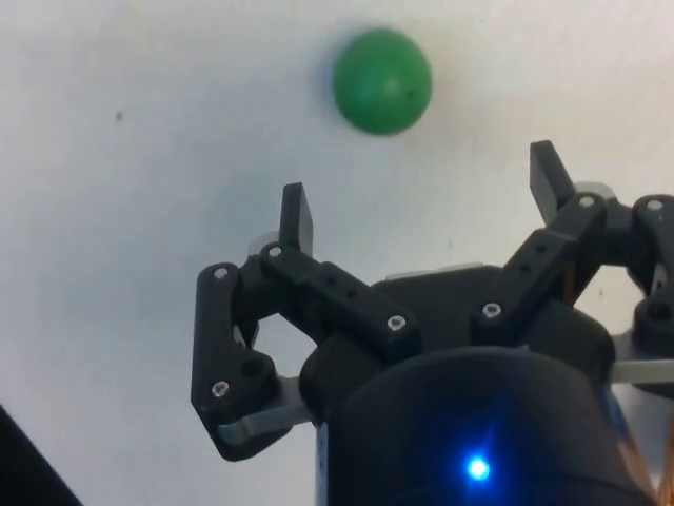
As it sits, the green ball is 4.1 cm tall.
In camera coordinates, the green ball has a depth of 26.2 cm.
